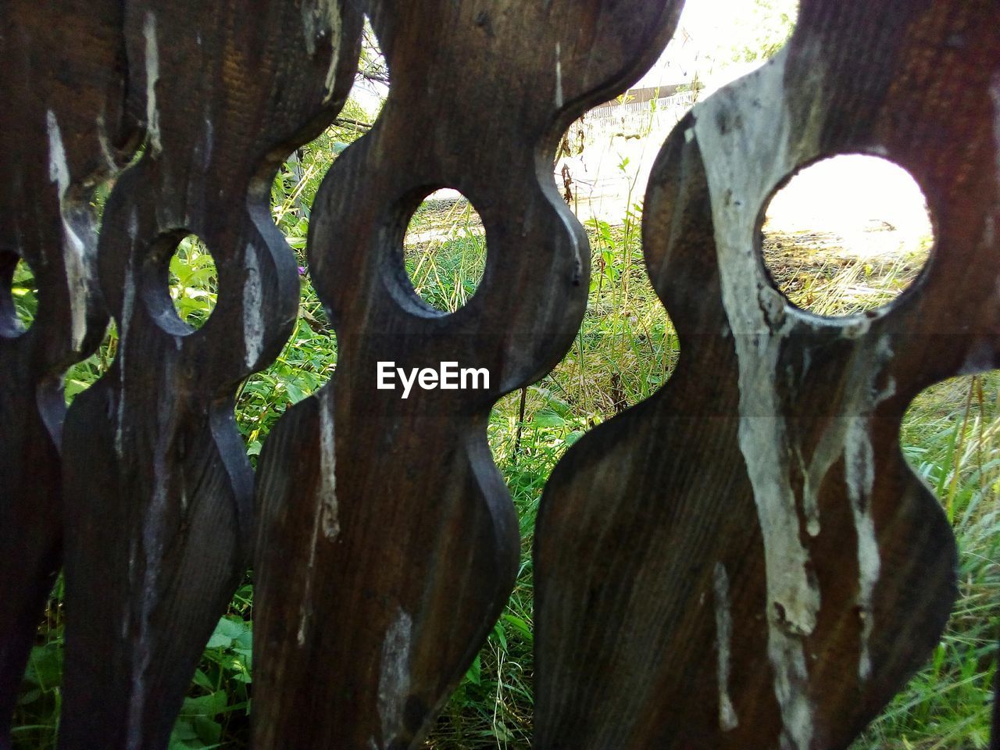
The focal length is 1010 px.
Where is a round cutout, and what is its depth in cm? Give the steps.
Pixel: (847, 234)
Edges: (769, 270), (923, 198)
Size in the image = sqrt((923 - 769)^2 + (270 - 198)^2) = 170 px
True size: about 5.0 cm
Distance from the camera = focal length * true size / size in the image = 1010 * 5.0 / 170 = 29.7 cm
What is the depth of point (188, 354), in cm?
12.5
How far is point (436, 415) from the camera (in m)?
0.110
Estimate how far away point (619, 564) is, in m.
0.105
